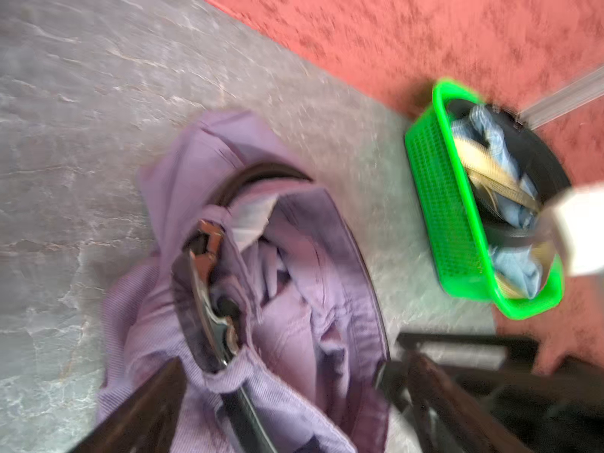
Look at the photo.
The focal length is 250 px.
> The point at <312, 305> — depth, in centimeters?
27.1
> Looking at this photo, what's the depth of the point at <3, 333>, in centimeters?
16.9
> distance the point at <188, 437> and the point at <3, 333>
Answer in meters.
0.150
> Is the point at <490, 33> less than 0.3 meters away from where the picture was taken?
No
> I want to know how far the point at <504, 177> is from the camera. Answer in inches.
17.4
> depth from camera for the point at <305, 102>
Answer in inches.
15.6
